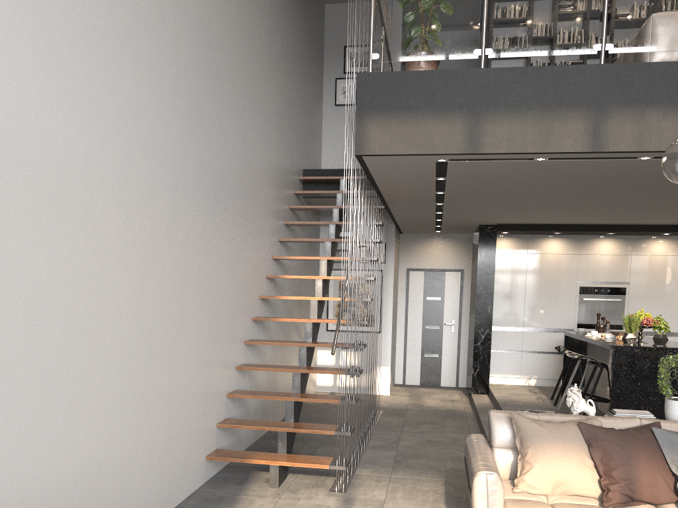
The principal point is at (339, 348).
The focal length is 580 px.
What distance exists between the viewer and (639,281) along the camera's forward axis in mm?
8546

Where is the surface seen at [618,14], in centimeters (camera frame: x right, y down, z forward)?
(197, -235, 408)

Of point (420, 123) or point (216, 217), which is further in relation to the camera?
point (216, 217)

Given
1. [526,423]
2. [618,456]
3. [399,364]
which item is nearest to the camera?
[618,456]

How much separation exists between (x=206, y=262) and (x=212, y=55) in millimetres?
1646

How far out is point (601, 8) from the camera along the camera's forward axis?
7800mm

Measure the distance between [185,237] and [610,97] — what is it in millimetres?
3182

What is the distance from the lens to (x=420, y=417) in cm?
761

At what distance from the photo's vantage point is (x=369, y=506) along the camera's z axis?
4.38 meters

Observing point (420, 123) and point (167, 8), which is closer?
point (167, 8)

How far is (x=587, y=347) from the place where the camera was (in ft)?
25.7

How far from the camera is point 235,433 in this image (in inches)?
218

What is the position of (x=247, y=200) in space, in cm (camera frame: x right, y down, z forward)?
(-88, -143, 561)

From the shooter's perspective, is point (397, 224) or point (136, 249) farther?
point (397, 224)

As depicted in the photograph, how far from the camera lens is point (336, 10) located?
878 centimetres

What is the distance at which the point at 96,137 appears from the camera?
3106 mm

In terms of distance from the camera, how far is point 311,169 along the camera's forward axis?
8335 millimetres

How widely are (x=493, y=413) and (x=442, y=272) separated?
20.7 ft

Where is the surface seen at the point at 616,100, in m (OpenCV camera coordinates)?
(1.94, -1.74, 4.07)

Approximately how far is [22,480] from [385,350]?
6.86m

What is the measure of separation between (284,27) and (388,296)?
399 centimetres

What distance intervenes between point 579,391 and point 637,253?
17.5 ft

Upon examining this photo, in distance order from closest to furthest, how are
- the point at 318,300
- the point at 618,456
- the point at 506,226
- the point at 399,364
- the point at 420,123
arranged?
the point at 618,456
the point at 420,123
the point at 318,300
the point at 506,226
the point at 399,364
